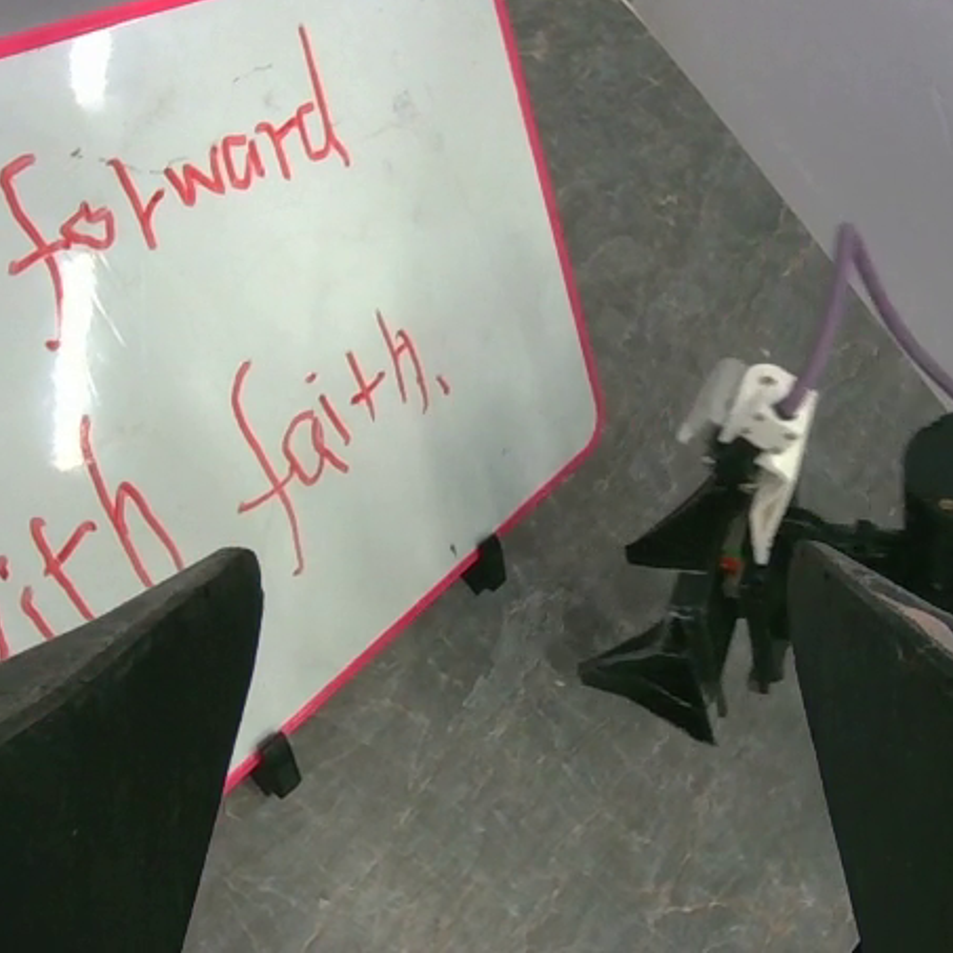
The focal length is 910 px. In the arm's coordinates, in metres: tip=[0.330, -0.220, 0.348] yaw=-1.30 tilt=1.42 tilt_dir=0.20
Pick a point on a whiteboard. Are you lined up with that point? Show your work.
Whiteboard: at (106, 306)
Going straight down, the gripper lands at: (244, 826)
Offset right in the picture ≈ -0.093 m
Offset up in the picture ≈ 0.151 m
Picture right, in the arm's axes = (cos(yaw), sin(yaw)) = (cos(-1.30), sin(-1.30)) = (0.267, -0.964)
Picture up, in the arm's axes = (-sin(yaw), cos(yaw)) = (0.964, 0.267)
Move = offset right × picture right + offset up × picture up = -0.093 × (0.267, -0.964) + 0.151 × (0.964, 0.267) = (0.121, 0.130) m
New position = tip + move = (0.330, -0.220) + (0.121, 0.130) = (0.451, -0.090) m
Length of the move = √(0.121² + 0.130²) = 0.178 m
Lined up (within 0.02 m)? 0.178 ≥ 0.02, so no
